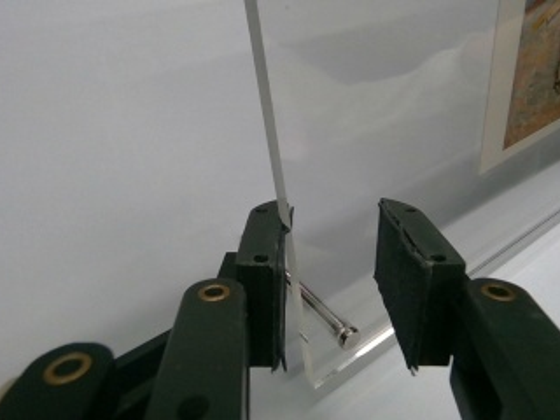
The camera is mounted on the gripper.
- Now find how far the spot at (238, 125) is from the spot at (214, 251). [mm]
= 85
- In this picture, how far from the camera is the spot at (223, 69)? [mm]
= 252
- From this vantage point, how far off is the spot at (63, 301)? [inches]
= 5.7
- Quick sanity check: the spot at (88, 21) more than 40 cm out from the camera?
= No.
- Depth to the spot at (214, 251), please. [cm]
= 16.4
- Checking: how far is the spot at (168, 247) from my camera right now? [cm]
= 16.3
